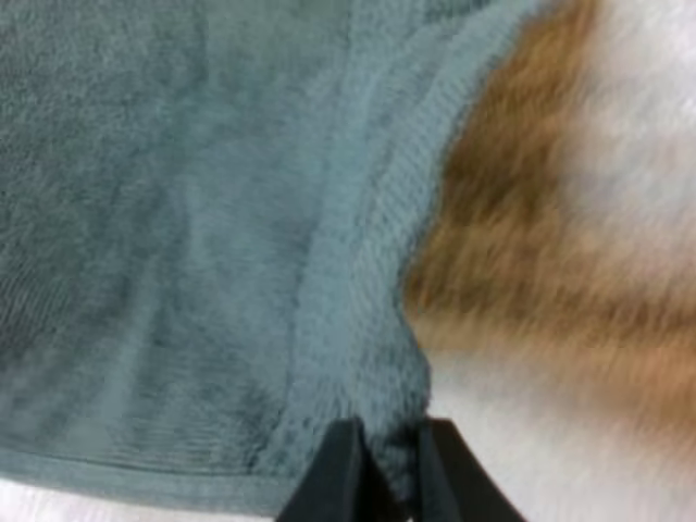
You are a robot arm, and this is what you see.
[request] How far does pixel <637, 327> lie from the point of view of this shot? A rough figure will do.
[reply] Approximately 8 inches
[request] Estimate how far from the lens pixel <206, 89> is. A rough figure will do.
[reply] Approximately 8 inches
[request] how far pixel <675, 495> from pixel <675, 52>
A rough figure will do.
[reply] Approximately 6 inches
